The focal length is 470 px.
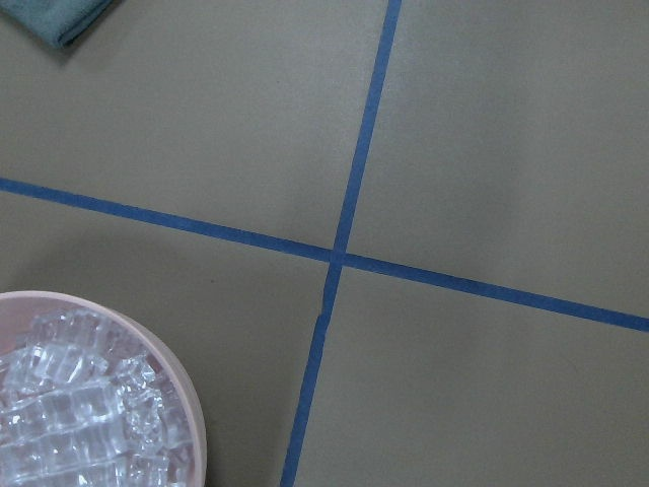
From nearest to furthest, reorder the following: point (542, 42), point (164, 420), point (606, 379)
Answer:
point (164, 420), point (606, 379), point (542, 42)

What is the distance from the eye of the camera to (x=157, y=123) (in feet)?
1.223

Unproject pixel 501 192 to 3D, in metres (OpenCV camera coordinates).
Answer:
(0.134, -0.038, 0.358)

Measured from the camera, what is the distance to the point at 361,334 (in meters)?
0.351

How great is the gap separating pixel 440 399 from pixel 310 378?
0.097 m

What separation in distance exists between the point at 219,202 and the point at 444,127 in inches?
7.26

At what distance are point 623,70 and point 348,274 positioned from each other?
0.267 m

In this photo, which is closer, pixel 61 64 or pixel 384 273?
pixel 384 273

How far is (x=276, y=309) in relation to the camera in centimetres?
35.5

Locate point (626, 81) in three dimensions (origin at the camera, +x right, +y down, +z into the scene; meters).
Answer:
(0.234, -0.125, 0.363)

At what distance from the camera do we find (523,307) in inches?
13.73

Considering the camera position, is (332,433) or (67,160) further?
(67,160)

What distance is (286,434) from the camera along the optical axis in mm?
346

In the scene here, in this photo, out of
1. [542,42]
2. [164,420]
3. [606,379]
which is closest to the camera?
[164,420]

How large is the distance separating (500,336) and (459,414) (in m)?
0.065

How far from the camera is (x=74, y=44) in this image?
382 mm

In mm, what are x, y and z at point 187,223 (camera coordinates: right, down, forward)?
(-108, -14, 364)

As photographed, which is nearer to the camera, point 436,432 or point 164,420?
point 164,420

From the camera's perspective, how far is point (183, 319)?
1.170 feet

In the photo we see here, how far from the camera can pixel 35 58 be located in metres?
0.382

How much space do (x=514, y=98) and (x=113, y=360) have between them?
34.6cm

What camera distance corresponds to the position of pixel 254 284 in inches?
14.07
